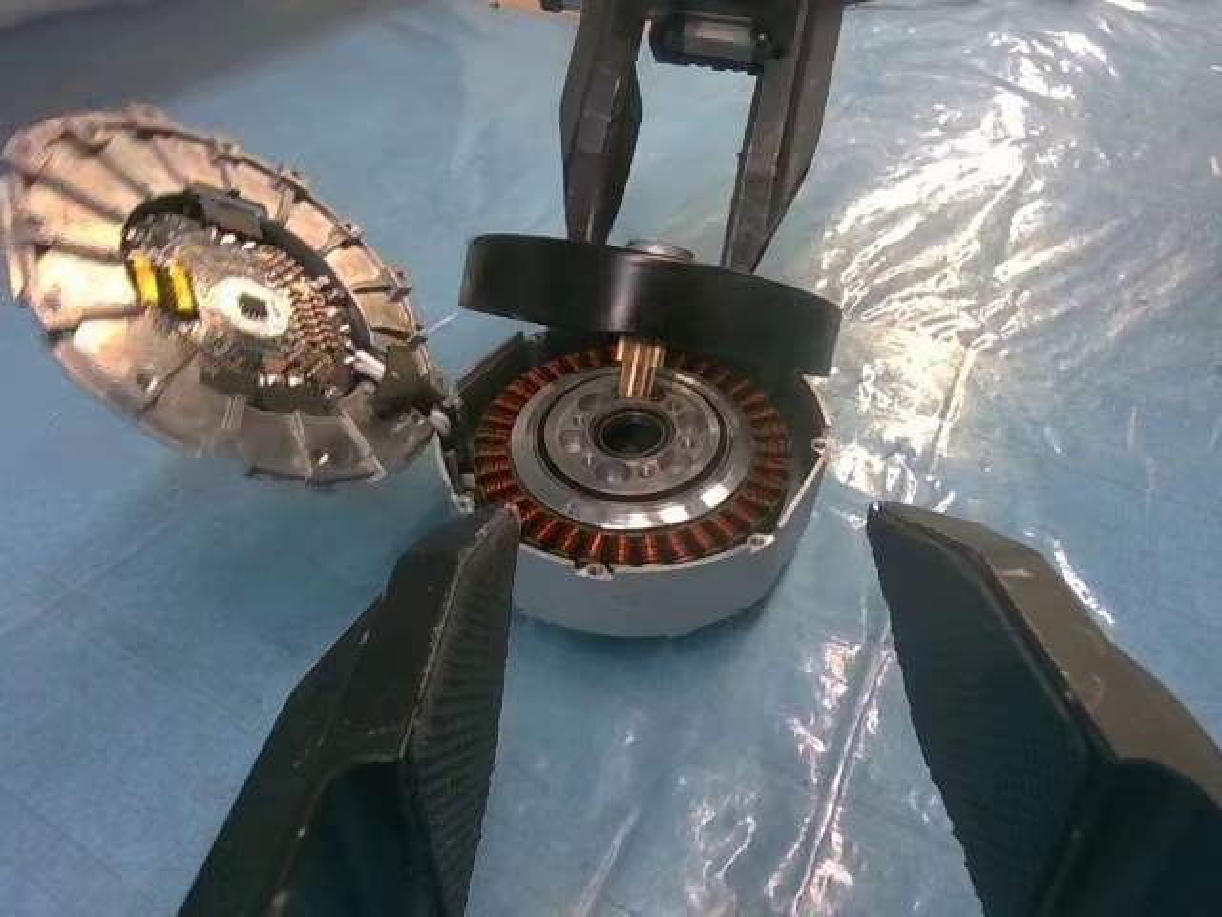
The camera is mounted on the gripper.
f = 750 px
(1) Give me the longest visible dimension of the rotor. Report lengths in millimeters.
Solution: 82 mm
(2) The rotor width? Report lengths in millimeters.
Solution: 15 mm
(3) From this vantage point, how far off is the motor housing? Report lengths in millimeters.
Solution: 172 mm
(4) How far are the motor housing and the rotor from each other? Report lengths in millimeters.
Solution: 46 mm
